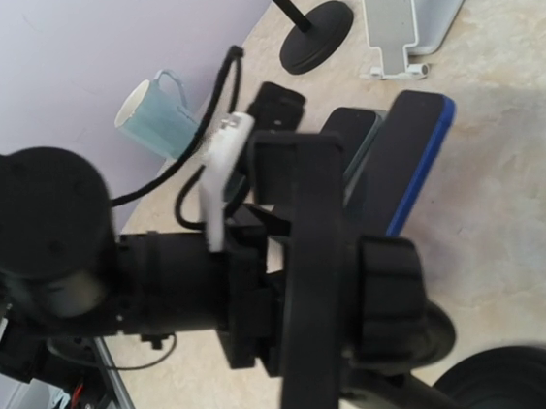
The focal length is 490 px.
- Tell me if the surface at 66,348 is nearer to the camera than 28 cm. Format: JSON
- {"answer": false}
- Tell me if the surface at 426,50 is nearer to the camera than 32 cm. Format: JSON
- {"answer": false}
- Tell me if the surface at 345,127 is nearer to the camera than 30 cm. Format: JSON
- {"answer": false}
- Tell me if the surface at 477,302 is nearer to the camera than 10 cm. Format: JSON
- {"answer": false}
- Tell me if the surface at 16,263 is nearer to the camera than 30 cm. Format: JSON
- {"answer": true}
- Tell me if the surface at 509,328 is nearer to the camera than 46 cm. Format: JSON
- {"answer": true}
